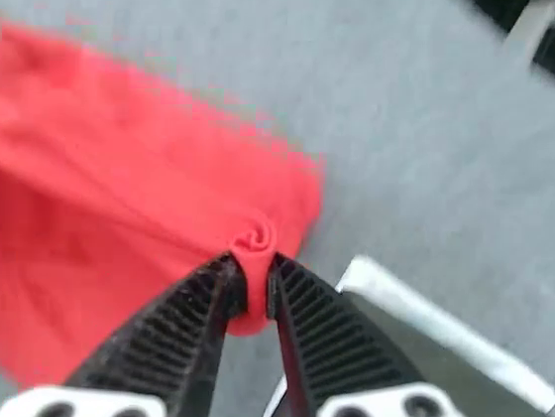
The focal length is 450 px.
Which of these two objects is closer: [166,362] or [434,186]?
[166,362]

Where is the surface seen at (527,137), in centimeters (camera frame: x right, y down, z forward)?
(20.3, -5.8, 36.4)

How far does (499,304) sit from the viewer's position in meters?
0.35

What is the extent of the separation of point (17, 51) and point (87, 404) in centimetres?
26.5

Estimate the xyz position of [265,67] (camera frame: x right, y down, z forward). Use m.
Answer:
(-0.009, -0.098, 0.311)

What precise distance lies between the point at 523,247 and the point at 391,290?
0.12 metres

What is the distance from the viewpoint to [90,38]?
0.28m

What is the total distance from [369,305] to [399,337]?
2.6 cm

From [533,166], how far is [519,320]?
0.403ft

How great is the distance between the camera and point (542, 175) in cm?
36.6

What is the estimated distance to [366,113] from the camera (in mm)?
329

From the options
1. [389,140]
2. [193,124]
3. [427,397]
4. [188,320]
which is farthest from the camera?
[389,140]

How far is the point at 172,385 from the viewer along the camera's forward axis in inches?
3.22

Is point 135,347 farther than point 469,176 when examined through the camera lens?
No

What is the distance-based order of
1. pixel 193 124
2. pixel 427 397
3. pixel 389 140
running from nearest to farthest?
1. pixel 427 397
2. pixel 193 124
3. pixel 389 140

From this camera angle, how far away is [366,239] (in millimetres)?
324

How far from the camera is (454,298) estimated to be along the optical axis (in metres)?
0.34

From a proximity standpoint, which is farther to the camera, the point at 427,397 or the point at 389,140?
the point at 389,140

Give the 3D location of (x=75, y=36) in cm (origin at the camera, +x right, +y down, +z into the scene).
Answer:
(-12.6, -10.8, 28.1)

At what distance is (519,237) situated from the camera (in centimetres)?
35.7

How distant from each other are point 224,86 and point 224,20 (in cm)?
4.6

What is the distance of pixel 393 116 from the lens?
13.17 inches

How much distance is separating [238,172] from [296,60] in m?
0.10
